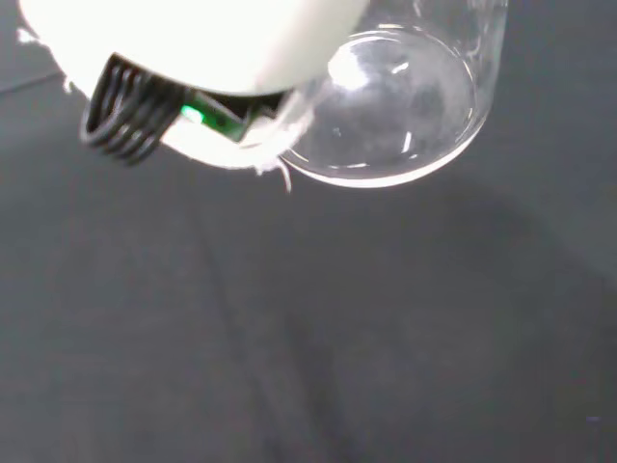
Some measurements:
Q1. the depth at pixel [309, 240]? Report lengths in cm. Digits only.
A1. 30.3

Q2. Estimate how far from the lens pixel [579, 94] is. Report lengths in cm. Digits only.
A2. 35.3

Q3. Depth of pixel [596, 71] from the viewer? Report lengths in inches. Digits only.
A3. 14.4

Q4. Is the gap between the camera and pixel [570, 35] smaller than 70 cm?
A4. Yes

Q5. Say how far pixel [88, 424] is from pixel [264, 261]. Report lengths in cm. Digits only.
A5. 10.8

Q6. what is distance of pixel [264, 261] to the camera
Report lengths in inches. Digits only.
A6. 11.7

